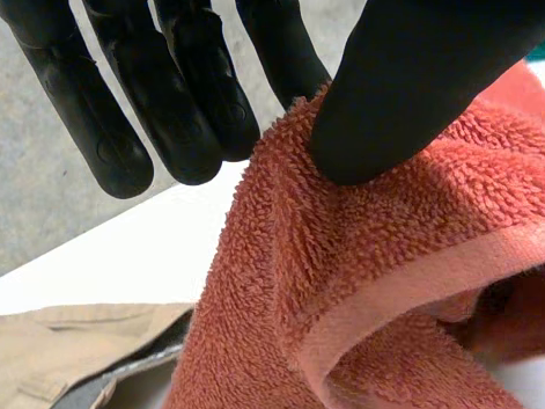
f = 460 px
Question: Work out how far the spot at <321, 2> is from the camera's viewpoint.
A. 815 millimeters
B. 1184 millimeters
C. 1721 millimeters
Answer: A.

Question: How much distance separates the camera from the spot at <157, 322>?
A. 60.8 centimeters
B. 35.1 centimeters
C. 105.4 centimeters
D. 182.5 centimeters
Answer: B.

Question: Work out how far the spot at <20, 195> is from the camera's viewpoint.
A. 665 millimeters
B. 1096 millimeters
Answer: A.

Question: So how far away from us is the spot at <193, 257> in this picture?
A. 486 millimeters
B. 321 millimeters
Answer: A.

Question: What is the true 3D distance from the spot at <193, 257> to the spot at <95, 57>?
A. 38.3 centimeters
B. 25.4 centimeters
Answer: A.

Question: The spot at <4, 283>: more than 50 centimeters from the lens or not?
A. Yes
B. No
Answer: A.

